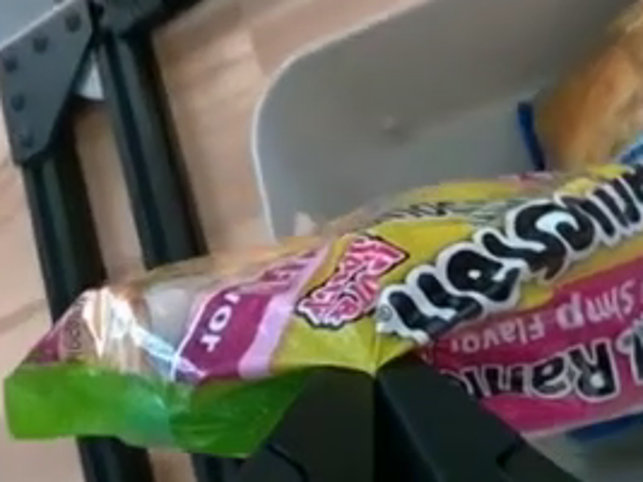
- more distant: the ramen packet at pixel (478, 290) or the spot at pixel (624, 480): spot at pixel (624, 480)
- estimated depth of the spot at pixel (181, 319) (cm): 11.2
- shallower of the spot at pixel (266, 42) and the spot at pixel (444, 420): spot at pixel (444, 420)
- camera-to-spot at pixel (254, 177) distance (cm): 31.9
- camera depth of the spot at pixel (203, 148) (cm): 33.2
